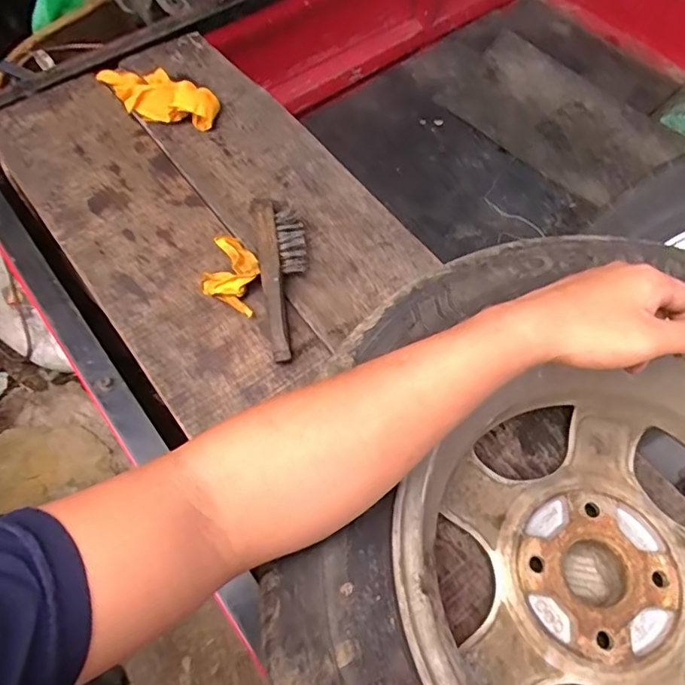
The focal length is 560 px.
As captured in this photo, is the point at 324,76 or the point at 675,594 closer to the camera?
the point at 675,594

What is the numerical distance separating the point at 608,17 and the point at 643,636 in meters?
1.46

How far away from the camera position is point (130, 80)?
0.73 m

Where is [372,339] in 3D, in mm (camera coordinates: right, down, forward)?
(22, -3, 419)

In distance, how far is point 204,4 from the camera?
93.1cm

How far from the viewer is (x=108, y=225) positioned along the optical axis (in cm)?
65.2

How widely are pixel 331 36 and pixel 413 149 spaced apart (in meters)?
0.29

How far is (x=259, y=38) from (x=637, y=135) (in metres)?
0.79

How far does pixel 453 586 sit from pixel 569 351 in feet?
0.85

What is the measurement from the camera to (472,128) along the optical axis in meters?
1.18

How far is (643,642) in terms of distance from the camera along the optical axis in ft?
1.46

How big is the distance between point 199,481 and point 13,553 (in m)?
0.09

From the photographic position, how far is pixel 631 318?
330 mm

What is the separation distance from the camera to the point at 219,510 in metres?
0.30

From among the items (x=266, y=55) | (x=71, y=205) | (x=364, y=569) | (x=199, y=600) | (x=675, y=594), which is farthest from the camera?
(x=266, y=55)

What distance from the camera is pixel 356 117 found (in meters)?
1.23

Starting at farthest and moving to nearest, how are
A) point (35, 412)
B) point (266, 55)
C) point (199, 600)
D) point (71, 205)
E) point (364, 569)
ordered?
point (35, 412)
point (266, 55)
point (71, 205)
point (364, 569)
point (199, 600)

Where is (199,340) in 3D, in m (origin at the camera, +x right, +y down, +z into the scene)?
(-0.152, -0.002, 0.589)

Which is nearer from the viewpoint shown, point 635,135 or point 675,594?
point 675,594

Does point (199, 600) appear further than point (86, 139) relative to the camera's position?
No

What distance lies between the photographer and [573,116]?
1.18 m

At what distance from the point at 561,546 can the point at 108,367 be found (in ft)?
1.61

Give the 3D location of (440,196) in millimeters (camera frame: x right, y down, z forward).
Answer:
(200, -298, 1133)
